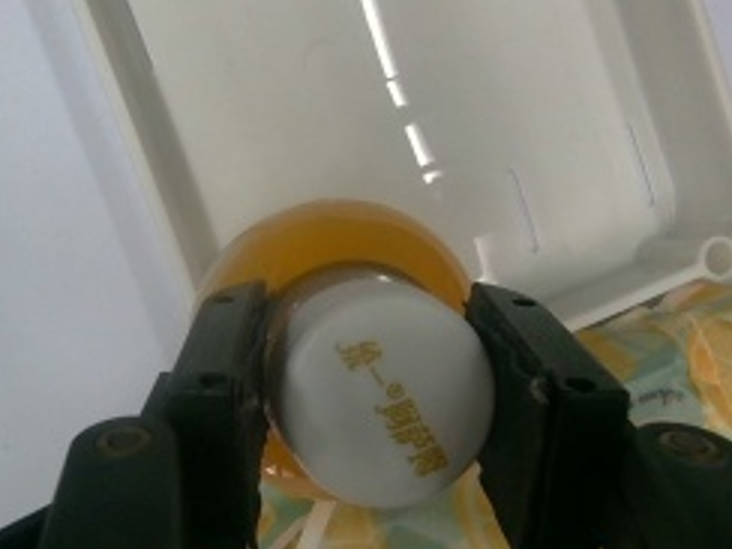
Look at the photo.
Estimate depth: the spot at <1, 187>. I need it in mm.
Approx. 226 millimetres
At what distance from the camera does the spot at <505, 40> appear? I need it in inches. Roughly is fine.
Approx. 11 inches
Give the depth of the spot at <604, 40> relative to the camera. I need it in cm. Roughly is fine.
Approx. 28 centimetres
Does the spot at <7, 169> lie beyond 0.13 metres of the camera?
Yes
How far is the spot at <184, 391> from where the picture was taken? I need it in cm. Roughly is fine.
Approx. 7 centimetres
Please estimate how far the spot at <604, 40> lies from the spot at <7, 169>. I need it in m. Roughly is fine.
Approx. 0.24 metres
